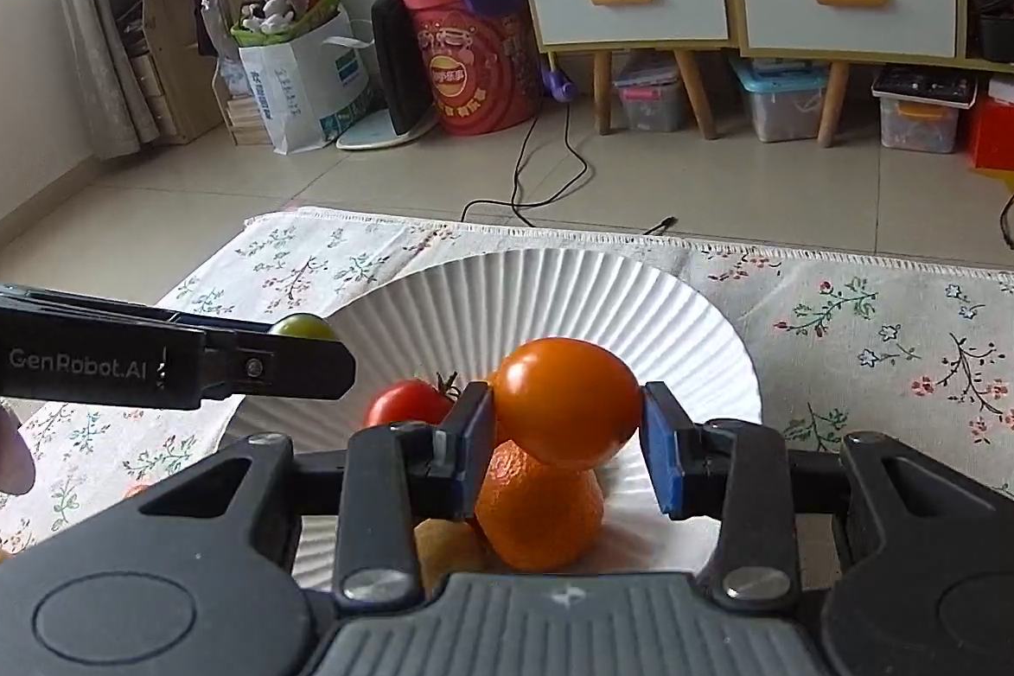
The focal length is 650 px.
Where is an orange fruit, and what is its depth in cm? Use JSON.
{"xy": [568, 399], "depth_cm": 13.1}
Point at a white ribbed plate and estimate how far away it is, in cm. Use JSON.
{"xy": [448, 317], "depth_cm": 29.3}
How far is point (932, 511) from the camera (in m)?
0.071
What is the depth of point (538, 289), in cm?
28.8
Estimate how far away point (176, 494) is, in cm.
6.9
